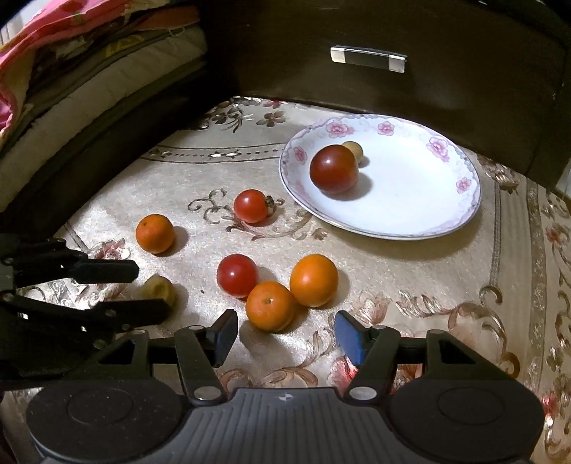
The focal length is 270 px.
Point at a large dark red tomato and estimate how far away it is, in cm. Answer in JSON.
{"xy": [334, 170], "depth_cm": 19.7}
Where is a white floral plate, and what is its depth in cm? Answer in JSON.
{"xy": [417, 189], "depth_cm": 21.5}
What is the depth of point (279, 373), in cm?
14.7
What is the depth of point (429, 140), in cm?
23.0
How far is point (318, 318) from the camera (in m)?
0.166
